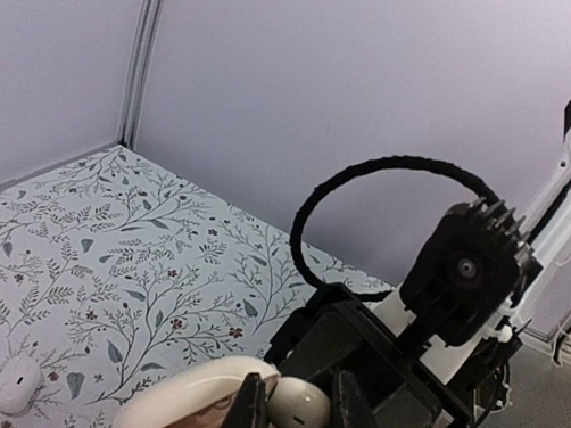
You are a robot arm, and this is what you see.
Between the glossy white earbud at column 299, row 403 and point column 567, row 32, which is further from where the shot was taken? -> point column 567, row 32
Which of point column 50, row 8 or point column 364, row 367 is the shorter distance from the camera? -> point column 364, row 367
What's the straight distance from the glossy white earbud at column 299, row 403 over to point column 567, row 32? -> 0.655 metres
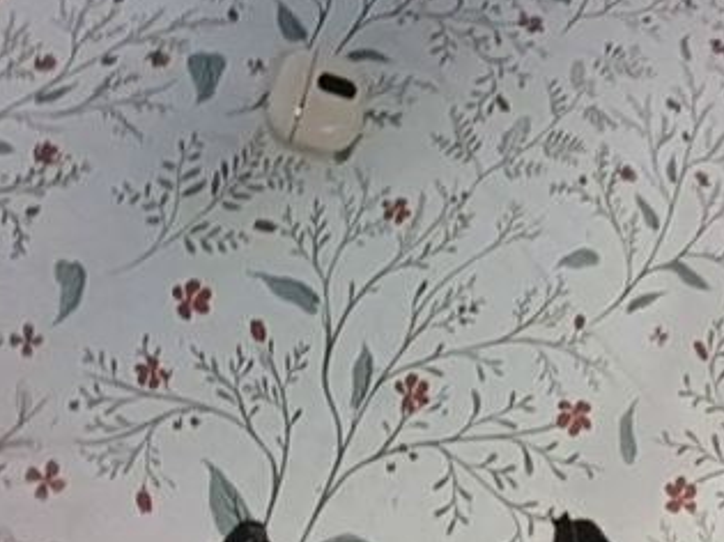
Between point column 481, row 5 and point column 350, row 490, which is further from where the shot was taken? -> point column 481, row 5
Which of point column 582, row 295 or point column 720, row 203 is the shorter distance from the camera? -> point column 582, row 295
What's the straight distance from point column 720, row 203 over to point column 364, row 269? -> 0.227 metres
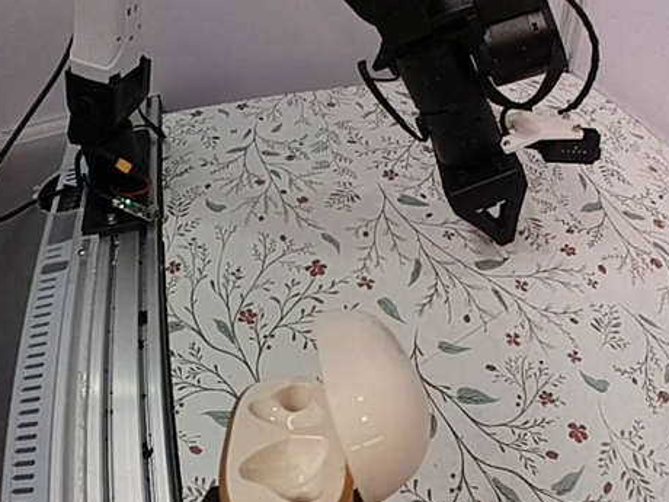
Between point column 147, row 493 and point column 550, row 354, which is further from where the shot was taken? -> point column 550, row 354
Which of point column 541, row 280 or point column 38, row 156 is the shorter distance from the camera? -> point column 541, row 280
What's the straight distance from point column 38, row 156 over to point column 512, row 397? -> 0.628 metres
